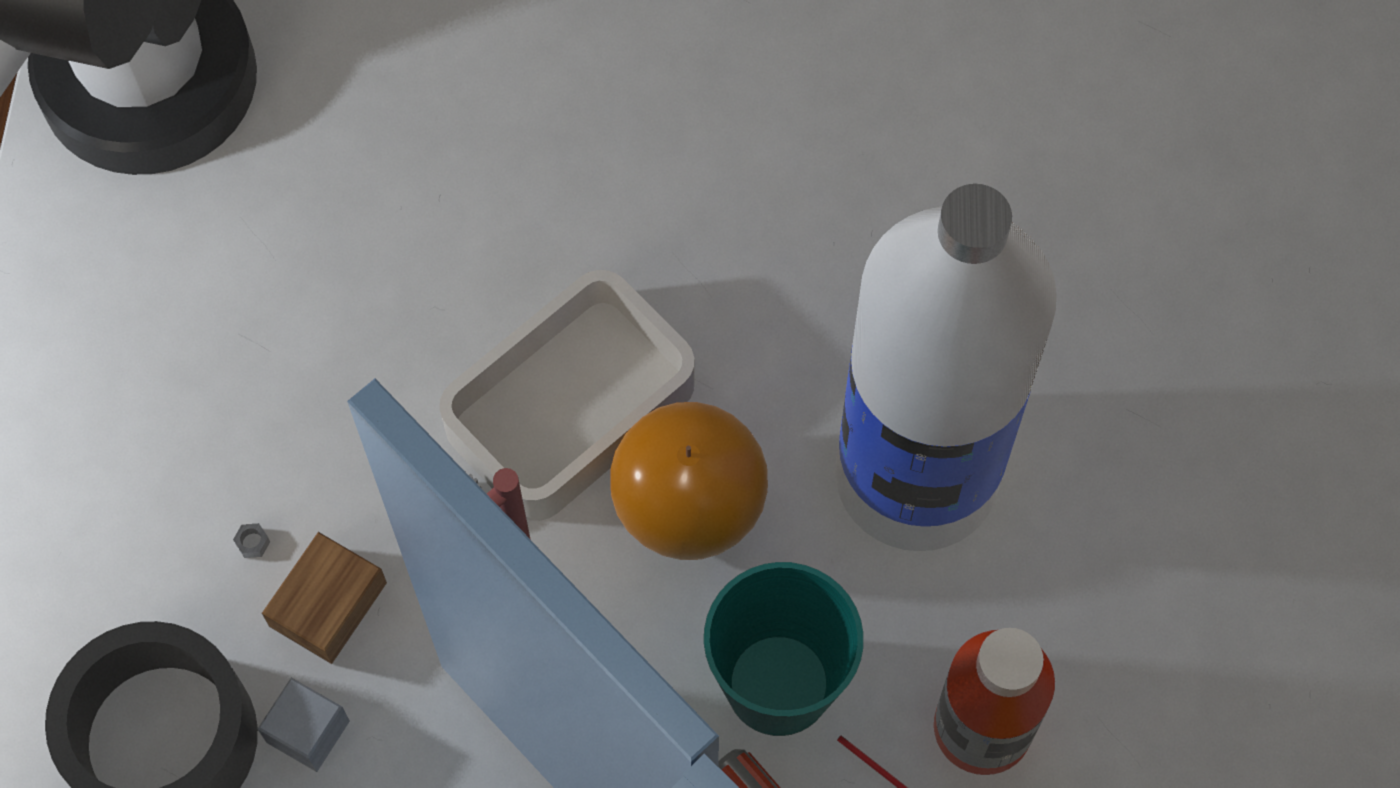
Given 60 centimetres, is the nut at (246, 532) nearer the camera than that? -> no
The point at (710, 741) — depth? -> 89 centimetres
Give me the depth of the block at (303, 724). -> 124 centimetres
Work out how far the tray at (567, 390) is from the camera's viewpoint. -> 134 centimetres
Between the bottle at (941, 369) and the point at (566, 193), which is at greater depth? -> the point at (566, 193)
